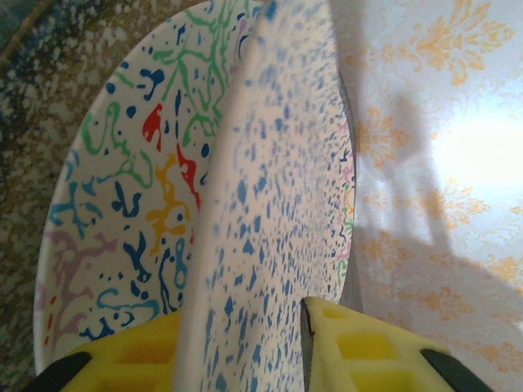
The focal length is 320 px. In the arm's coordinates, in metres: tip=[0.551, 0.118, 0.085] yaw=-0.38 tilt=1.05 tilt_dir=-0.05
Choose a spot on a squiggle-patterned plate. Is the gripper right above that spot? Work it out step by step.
Squiggle-patterned plate: pixel (115, 261)
Going straight down, the gripper lands at: (150, 280)
Offset right in the image ≈ -0.014 m
Offset up in the image ≈ 0.012 m
Image right, in the arm's axes = (cos(yaw), sin(yaw)) = (cos(-0.38), sin(-0.38)) = (0.929, -0.371)
Image up, in the arm's axes = (-sin(yaw), cos(yaw)) = (0.371, 0.929)
Move = offset right × image right + offset up × image up = -0.014 × (0.929, -0.371) + 0.012 × (0.371, 0.929) = (-0.009, 0.016) m
Goal = tip + move = (0.551, 0.118) + (-0.009, 0.016) = (0.542, 0.134) m
Length of the move = √((-0.009)² + 0.016²) = 0.018 m
Lined up (within 0.02 m)? 0.018 < 0.02, so yes
